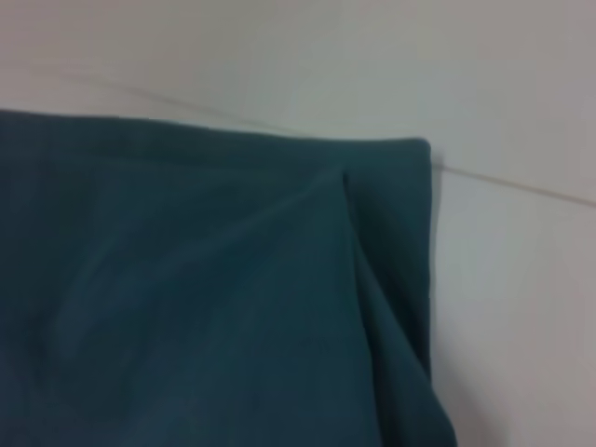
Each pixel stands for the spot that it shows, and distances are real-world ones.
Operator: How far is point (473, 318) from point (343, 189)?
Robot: 9.9 cm
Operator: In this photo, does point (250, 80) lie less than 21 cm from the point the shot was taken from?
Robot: no
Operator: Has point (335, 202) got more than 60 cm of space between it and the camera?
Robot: no
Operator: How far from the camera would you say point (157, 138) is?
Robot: 35.5 cm
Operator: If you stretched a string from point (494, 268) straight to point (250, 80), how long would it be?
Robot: 20.7 cm
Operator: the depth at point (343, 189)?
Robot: 32.0 cm
